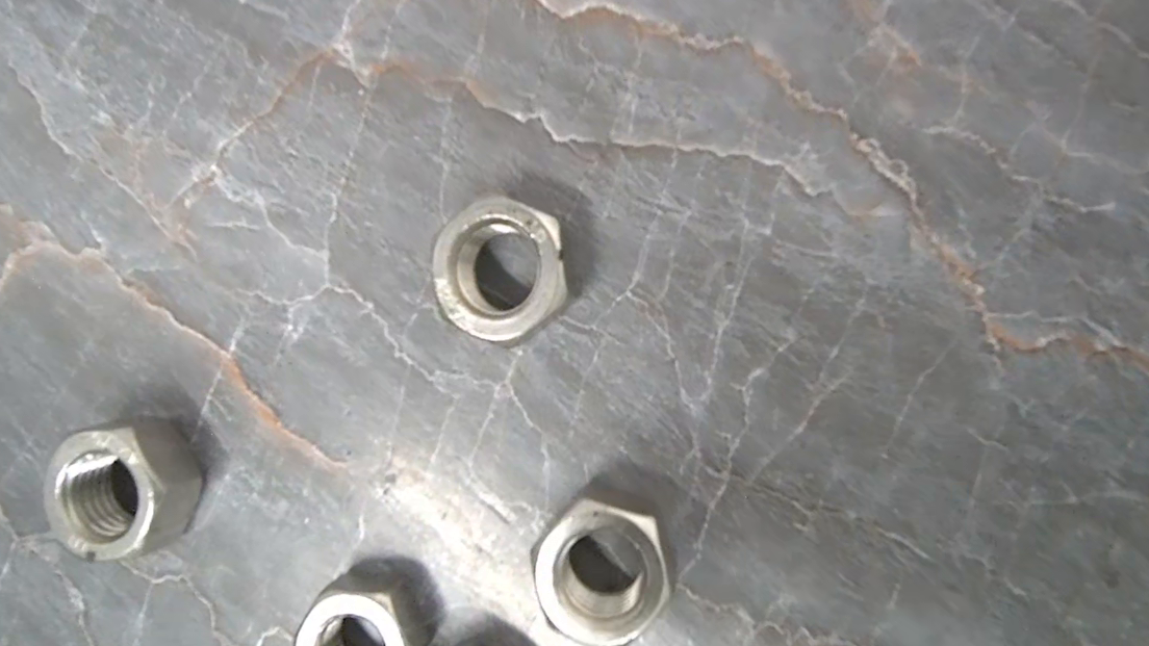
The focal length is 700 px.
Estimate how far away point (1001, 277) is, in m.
0.128
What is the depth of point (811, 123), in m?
0.130
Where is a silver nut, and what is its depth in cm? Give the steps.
Location: (502, 306)
Edges: (434, 278), (561, 263)
Size in the image = sqrt((561 - 434)^2 + (278 - 263)^2) = 128 px
Real size ≈ 2.3 cm
Depth = focal length * real size / size in the image = 700 * 2.3 / 128 = 12.6 cm
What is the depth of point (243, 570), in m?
0.145
